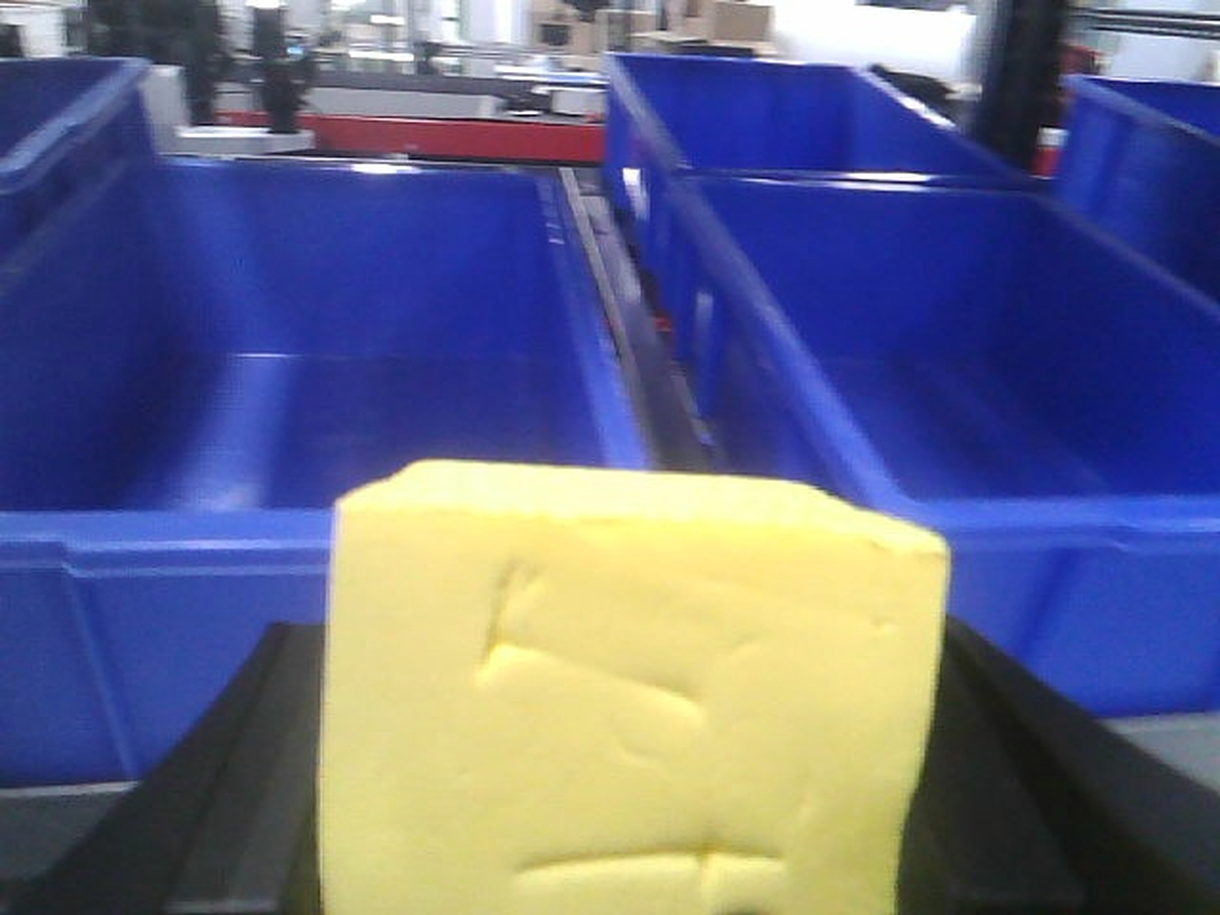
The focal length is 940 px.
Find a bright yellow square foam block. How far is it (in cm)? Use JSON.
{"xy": [630, 668], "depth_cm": 7.9}
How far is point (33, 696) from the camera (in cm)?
42.1
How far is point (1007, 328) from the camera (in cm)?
89.1
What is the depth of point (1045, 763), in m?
0.08
